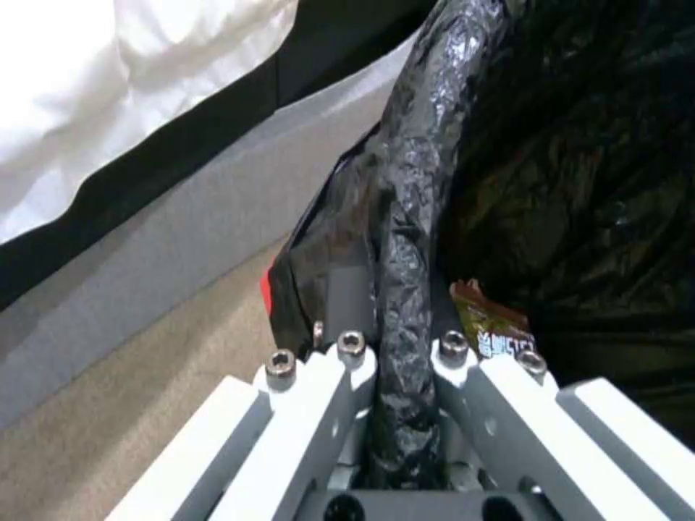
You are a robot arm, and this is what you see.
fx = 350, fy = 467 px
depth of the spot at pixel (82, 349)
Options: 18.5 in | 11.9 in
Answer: 18.5 in
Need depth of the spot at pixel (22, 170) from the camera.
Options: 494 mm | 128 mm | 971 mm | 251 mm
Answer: 251 mm
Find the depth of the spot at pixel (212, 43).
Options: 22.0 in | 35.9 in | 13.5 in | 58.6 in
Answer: 13.5 in
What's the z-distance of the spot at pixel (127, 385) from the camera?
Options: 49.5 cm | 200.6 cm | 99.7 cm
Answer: 49.5 cm
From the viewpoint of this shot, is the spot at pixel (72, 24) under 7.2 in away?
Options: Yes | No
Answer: No
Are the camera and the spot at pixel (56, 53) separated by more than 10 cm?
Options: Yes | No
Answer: Yes
